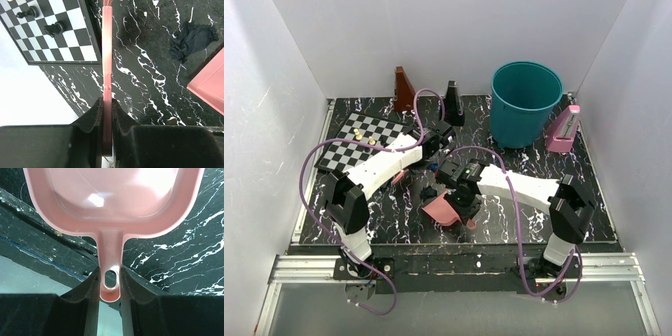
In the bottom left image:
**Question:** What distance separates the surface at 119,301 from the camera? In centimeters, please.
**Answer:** about 35.7 centimeters

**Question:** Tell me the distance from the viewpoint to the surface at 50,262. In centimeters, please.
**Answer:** about 27.4 centimeters

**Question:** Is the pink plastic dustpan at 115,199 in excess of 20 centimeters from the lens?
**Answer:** nope

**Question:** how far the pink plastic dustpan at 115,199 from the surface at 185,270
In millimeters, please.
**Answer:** about 189 millimeters

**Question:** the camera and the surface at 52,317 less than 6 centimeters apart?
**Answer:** yep

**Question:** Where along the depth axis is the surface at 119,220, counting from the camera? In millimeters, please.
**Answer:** about 146 millimeters

